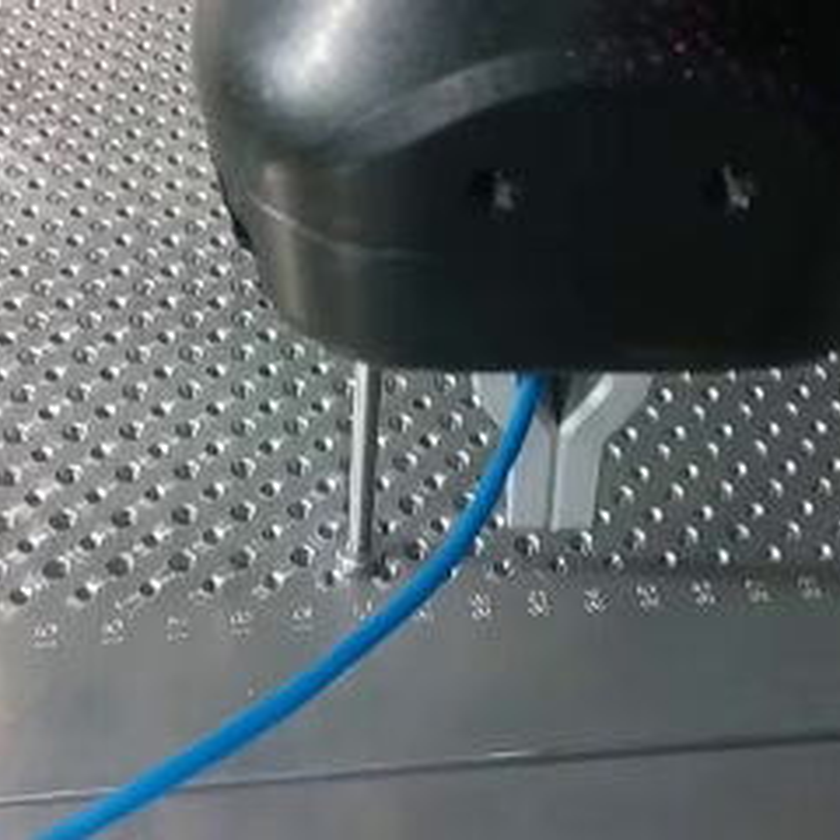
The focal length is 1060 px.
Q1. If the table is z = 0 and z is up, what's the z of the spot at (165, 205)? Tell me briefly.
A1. Its height is 0 mm.

